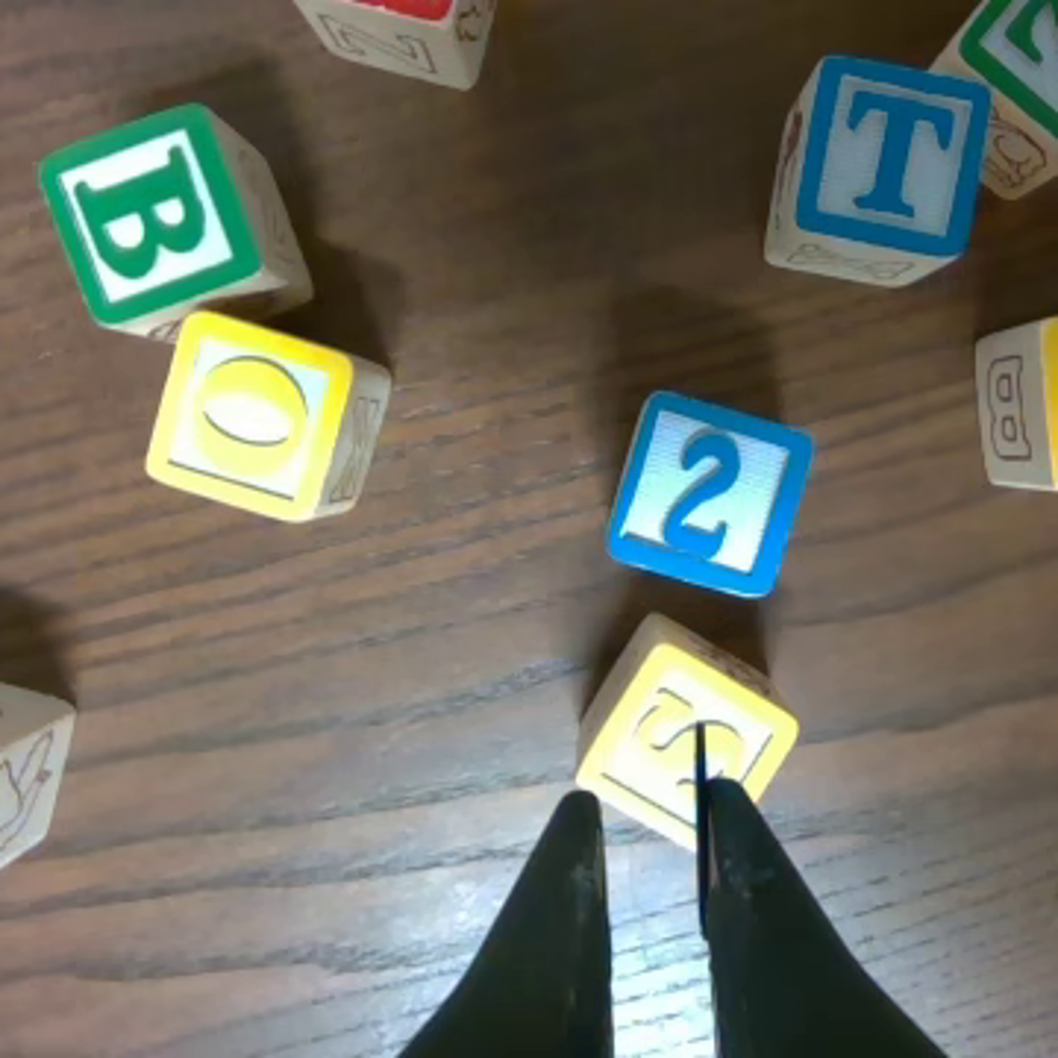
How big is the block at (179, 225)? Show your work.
Actual span ≈ 3.7 cm
Edges: (72, 264), (277, 191)
Span in the image = √((277 − 72)² + (264 − 191)²) = 218 px
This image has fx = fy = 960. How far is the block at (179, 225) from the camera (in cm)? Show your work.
Depth = focal length × actual span / span in the image = 960 × 3.7 / 218 = 16.3 cm
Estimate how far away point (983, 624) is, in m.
0.20
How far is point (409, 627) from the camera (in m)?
0.19
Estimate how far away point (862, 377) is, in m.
0.19
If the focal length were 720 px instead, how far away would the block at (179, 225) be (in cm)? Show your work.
Depth = focal length × actual span / span in the image = 720 × 3.7 / 218 = 12.2 cm
